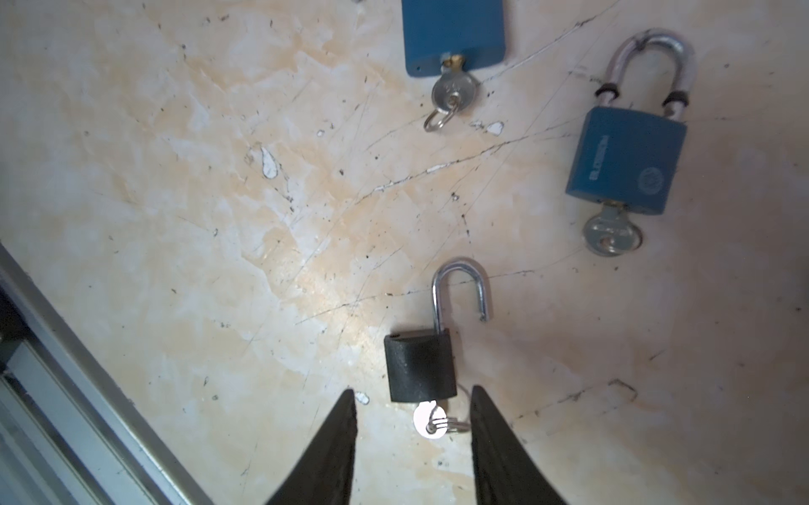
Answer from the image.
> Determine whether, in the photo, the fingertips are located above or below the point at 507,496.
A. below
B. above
B. above
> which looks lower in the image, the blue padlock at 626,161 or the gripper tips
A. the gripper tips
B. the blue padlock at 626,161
A. the gripper tips
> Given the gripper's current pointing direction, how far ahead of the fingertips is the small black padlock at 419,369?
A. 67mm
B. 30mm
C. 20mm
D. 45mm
B. 30mm
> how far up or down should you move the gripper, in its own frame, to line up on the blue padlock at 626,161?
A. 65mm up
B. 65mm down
A. 65mm up
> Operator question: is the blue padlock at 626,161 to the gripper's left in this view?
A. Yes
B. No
B. No
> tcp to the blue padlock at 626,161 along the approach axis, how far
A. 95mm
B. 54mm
B. 54mm
